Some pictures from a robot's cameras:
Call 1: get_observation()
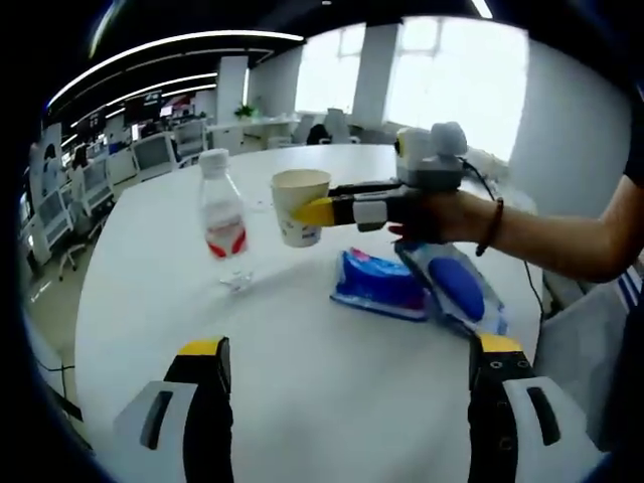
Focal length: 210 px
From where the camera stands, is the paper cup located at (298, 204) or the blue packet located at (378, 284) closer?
the paper cup
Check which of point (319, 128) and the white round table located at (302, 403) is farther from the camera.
point (319, 128)
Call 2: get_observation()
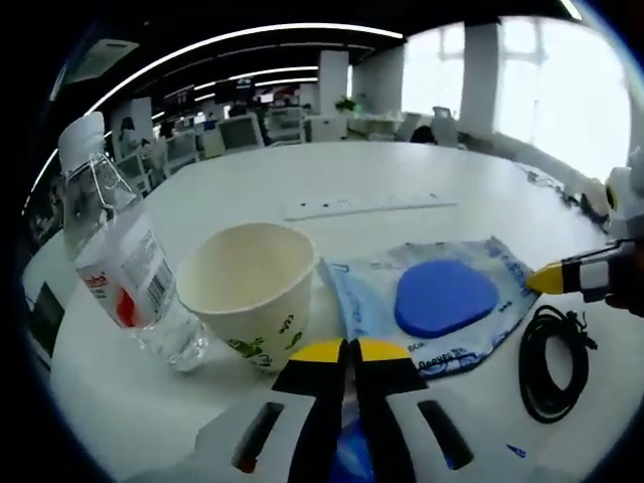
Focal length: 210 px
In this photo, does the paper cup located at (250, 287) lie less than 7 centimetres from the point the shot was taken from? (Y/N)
N
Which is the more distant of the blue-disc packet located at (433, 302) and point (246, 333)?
the blue-disc packet located at (433, 302)
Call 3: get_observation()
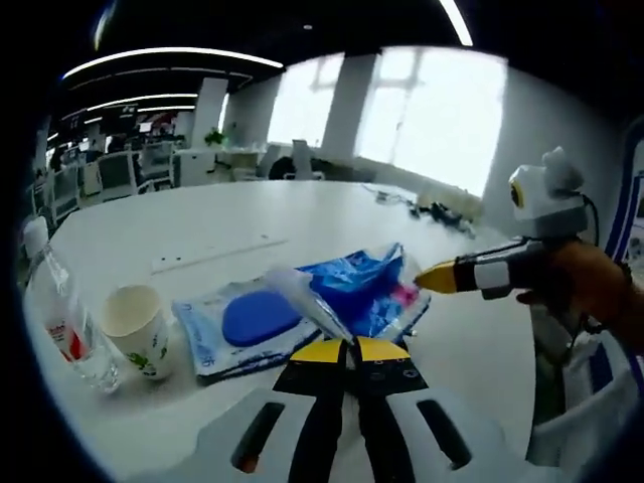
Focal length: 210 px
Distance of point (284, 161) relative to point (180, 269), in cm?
232.3 centimetres
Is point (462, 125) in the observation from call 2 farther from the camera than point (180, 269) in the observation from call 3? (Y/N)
Y
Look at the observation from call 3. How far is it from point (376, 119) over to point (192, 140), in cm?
443.1 centimetres
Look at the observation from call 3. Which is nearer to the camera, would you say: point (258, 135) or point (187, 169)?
point (187, 169)
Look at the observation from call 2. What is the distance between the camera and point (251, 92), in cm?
218.4 centimetres
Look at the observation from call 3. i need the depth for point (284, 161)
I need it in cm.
230.2 centimetres
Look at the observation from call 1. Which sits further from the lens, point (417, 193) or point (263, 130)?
point (263, 130)
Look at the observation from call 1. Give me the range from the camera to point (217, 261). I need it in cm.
21.2 centimetres
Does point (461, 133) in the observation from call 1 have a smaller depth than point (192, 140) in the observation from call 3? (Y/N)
Y
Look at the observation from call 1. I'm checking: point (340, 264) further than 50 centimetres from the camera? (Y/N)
N
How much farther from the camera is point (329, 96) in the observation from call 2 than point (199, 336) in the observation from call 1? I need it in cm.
421.6 centimetres
